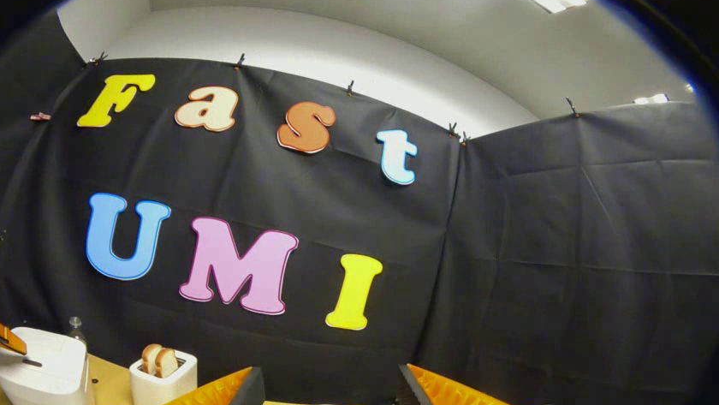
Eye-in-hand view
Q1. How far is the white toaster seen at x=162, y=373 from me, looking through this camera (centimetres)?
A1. 37.8 centimetres

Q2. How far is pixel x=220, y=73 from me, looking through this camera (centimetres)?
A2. 94.3 centimetres

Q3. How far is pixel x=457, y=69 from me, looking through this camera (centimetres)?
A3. 186.5 centimetres

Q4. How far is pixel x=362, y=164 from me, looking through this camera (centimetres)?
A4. 109.1 centimetres

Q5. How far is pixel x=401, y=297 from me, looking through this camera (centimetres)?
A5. 97.8 centimetres

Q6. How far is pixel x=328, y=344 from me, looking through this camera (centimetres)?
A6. 81.7 centimetres

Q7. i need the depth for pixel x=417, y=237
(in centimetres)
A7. 108.7 centimetres

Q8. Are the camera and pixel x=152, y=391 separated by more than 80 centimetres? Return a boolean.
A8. false

